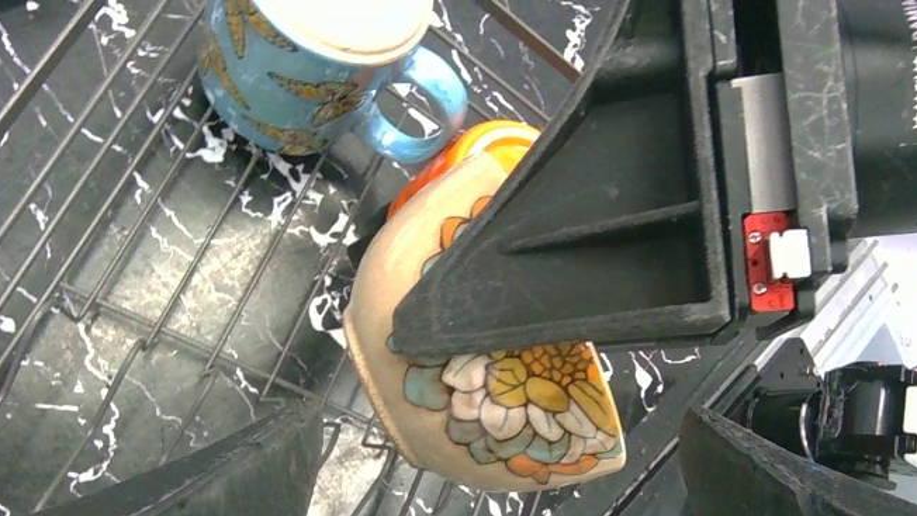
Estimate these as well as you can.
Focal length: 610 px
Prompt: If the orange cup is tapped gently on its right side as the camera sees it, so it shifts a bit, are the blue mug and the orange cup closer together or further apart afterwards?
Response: Closer together

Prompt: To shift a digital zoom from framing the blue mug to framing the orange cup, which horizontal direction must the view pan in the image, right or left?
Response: Right

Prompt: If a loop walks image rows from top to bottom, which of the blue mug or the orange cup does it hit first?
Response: The blue mug

